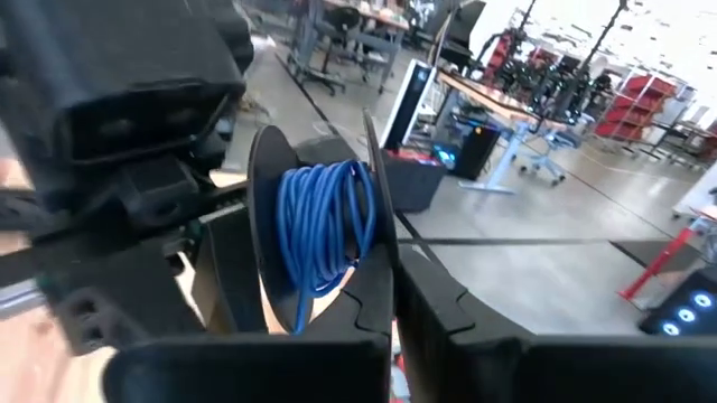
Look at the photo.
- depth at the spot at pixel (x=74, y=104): 3 inches.
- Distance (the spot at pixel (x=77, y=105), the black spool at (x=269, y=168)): 2 inches.
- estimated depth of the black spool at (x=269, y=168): 5 inches.
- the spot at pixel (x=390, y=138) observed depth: 105 inches.
